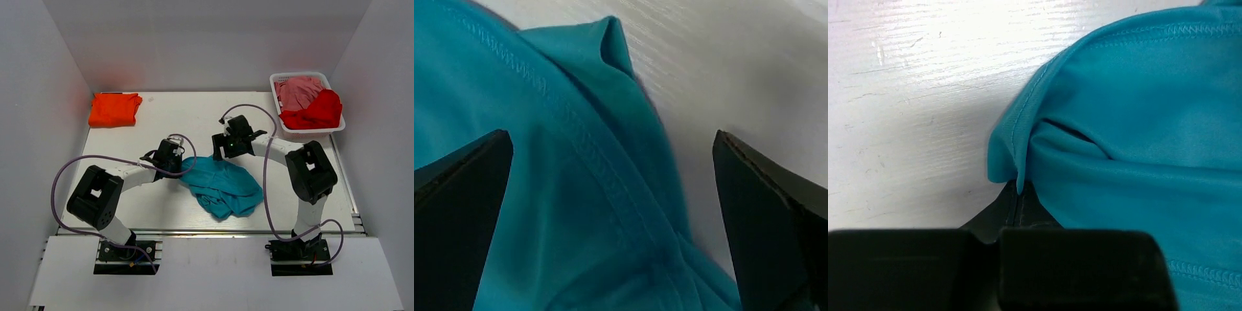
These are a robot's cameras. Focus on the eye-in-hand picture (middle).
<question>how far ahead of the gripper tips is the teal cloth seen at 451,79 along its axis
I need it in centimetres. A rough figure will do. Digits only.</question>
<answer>3</answer>
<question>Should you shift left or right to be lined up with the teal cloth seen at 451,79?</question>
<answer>left</answer>
